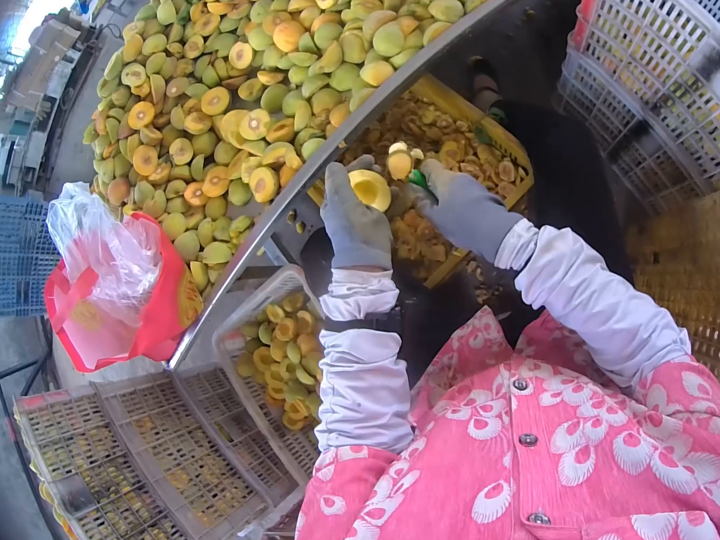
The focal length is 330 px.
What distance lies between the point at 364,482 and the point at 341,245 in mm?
236

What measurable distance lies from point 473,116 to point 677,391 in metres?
0.55

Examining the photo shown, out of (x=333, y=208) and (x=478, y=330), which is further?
(x=478, y=330)

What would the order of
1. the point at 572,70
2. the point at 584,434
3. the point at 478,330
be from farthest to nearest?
the point at 572,70, the point at 478,330, the point at 584,434

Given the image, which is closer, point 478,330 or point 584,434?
point 584,434

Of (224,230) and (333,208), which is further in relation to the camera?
(224,230)

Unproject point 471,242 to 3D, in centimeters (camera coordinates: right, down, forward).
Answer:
(11.2, -2.8, 31.8)

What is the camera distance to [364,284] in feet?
1.07

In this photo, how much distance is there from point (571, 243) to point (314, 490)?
340mm

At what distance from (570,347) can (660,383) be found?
0.635 feet

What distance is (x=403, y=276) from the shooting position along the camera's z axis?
2.206 feet

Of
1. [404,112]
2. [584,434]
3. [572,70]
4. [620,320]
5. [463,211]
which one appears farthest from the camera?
[404,112]

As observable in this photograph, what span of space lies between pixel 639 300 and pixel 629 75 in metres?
0.44

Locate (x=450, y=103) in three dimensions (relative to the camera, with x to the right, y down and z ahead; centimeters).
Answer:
(16.8, -33.2, 57.4)

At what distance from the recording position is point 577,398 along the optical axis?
0.755ft

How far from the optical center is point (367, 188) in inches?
15.02

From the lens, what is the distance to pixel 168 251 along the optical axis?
0.43 metres

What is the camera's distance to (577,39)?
15.86 inches

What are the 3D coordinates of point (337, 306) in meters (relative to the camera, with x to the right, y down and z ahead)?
(-0.023, 0.037, 0.328)

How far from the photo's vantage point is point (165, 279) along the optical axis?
423mm

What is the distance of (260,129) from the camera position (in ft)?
1.64

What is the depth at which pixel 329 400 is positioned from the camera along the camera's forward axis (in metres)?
0.33

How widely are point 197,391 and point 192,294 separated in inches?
20.69
